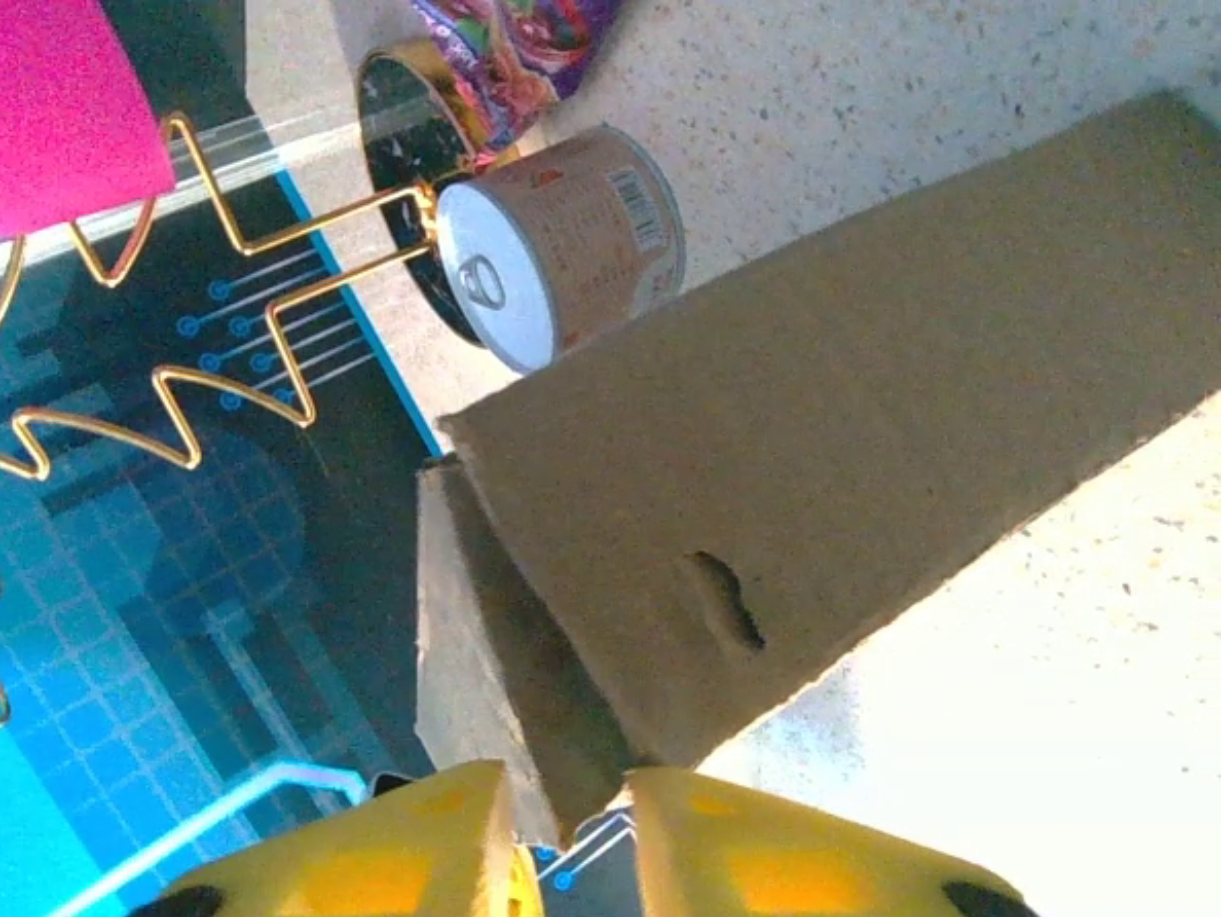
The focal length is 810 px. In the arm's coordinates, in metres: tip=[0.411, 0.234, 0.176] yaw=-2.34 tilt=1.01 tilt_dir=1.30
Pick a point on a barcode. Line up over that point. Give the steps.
Barcode: pixel (630, 194)
Going straight down, the gripper lands at: (680, 726)
Offset right in the image ≈ -0.175 m
Offset up in the image ≈ -0.052 m (measured parallel to the ground, though from here the point appears above the landing spot)
Image right, in the arm's axes = (cos(yaw), sin(yaw)) = (cos(-2.34), sin(-2.34)) = (-0.696, -0.718)
Image up, in the arm's axes = (-sin(yaw), cos(yaw)) = (0.718, -0.696)
Move = offset right × image right + offset up × image up = -0.175 × (-0.696, -0.718) + (-0.052) × (0.718, -0.696) = (0.084, 0.162) m
New position = tip + move = (0.411, 0.234) + (0.084, 0.162) = (0.495, 0.396) m
Length of the move = √(0.084² + 0.162²) = 0.182 m
Lined up before moving (within 0.02 m)? 0.182 ≥ 0.02, so no
